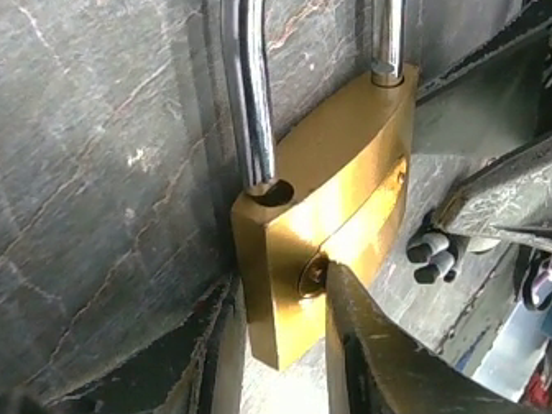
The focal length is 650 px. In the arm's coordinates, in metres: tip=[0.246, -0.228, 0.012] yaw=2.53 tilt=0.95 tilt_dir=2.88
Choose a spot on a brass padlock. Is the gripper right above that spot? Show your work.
Brass padlock: pixel (324, 193)
Where the gripper would land: (281, 274)
Offset right in the picture ≈ 0.004 m
Offset up in the picture ≈ 0.024 m
Picture right, in the arm's axes = (cos(yaw), sin(yaw)) = (cos(2.53), sin(2.53)) = (-0.819, 0.574)
Picture up, in the arm's axes = (-sin(yaw), cos(yaw)) = (-0.574, -0.819)
Move = offset right * picture right + offset up * picture up = 0.004 * (-0.819, 0.574) + 0.024 * (-0.574, -0.819) = (-0.017, -0.017) m
Goal = tip + move = (0.246, -0.228) + (-0.017, -0.017) = (0.229, -0.245) m
Length of the move = sqrt((-0.017)^2 + (-0.017)^2) = 0.024 m
Lined up (within 0.02 m)? 0.024 >= 0.02, so no
